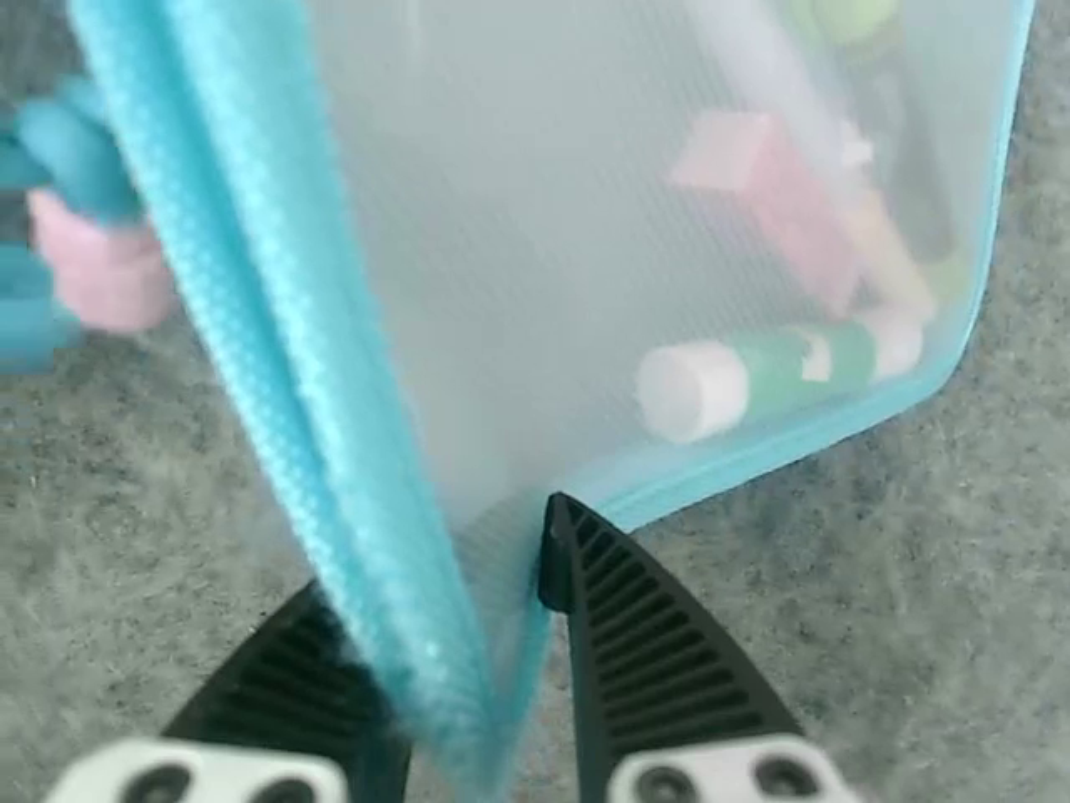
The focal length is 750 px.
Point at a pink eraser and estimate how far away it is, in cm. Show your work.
Location: (741, 154)
Endpoints: (696, 126), (859, 262)
Size in pixels = √((859 − 696)² + (262 − 126)²) = 212 px
True size ≈ 5.3 cm
Depth = focal length × true size / size in pixels = 750 × 5.3 / 212 = 18.8 cm
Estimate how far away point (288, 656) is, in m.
0.083
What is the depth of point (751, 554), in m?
0.214
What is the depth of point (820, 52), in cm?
17.8
